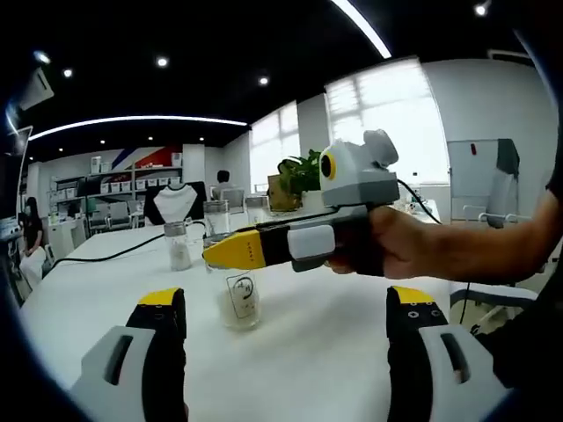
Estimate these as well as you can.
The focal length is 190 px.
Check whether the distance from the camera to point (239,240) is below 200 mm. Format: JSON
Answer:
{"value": true}
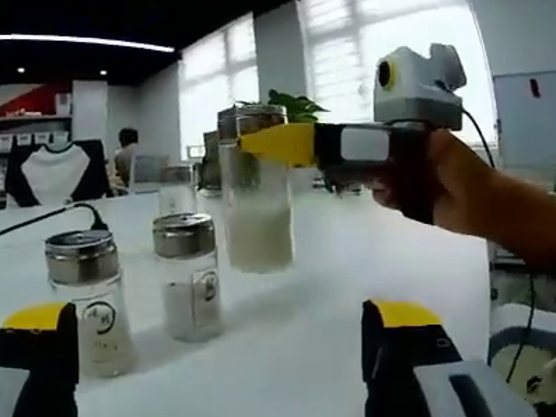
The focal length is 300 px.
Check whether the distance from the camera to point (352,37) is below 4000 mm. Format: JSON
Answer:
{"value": true}
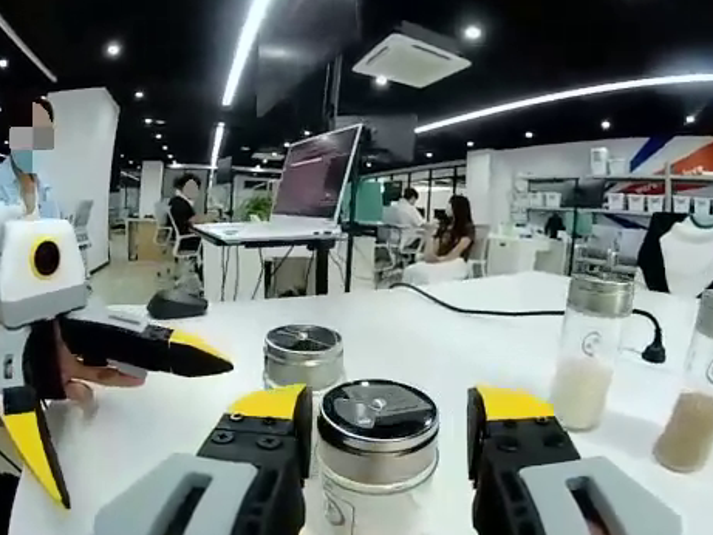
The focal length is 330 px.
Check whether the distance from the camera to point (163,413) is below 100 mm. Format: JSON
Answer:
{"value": false}
